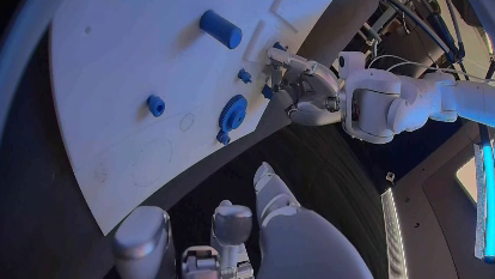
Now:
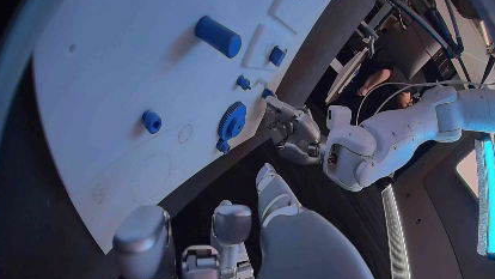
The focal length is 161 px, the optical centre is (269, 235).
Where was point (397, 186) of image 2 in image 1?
[397, 190]
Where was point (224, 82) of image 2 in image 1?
[225, 74]
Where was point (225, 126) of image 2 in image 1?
[225, 118]
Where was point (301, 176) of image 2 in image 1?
[301, 175]
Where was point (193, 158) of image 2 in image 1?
[193, 147]
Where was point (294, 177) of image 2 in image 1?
[294, 176]
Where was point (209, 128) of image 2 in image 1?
[210, 119]
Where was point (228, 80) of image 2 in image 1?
[230, 73]
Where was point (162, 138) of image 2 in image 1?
[164, 123]
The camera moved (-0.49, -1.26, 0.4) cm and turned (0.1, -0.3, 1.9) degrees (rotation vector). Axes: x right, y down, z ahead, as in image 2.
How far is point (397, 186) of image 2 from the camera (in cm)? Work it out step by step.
Same point in image 1: (397, 190)
Lens distortion: too large to triangulate
Estimated depth ≈ 233.8 cm
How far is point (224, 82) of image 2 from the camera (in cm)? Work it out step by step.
Same point in image 1: (225, 74)
Lens distortion: too large to triangulate
Estimated depth ≈ 16.7 cm
